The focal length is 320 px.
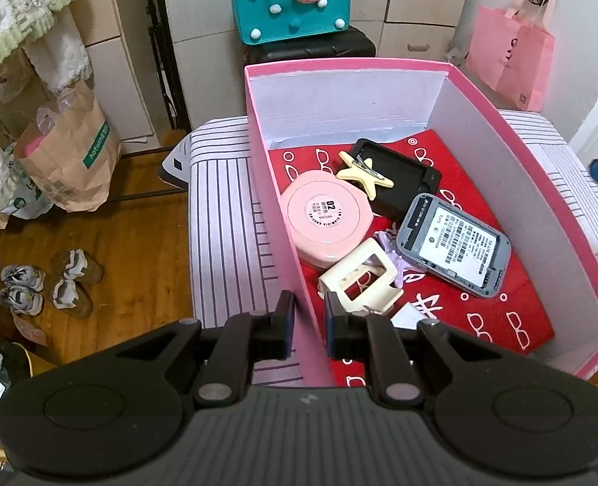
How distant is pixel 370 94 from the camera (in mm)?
278

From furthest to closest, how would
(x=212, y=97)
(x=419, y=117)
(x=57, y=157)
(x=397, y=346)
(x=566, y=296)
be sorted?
(x=212, y=97), (x=57, y=157), (x=419, y=117), (x=566, y=296), (x=397, y=346)

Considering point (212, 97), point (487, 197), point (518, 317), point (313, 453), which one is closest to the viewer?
point (313, 453)

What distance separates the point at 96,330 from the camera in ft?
2.824

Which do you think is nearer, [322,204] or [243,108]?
[322,204]

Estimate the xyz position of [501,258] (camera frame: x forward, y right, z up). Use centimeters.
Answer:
(23.0, 16.9, -1.6)

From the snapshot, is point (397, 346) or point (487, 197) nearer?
point (397, 346)

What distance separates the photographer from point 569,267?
18.0 centimetres

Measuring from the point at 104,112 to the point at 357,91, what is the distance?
114.1cm

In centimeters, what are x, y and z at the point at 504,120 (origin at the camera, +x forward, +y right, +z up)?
(22.0, 17.6, 10.3)

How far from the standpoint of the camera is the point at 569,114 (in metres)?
0.624

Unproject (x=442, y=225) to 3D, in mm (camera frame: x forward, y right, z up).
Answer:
(246, 118, 13)

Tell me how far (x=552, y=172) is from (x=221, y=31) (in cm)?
90.7

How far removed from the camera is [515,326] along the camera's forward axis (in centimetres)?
21.4

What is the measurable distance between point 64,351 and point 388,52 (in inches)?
61.81

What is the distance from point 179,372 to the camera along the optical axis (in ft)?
0.226

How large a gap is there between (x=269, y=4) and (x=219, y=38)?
0.253m

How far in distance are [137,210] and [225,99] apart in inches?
20.36

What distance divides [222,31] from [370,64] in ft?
2.497

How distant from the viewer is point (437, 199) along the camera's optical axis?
0.252 m

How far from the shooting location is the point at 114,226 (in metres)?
1.045

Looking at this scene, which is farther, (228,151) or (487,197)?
(228,151)

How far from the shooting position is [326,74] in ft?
0.824
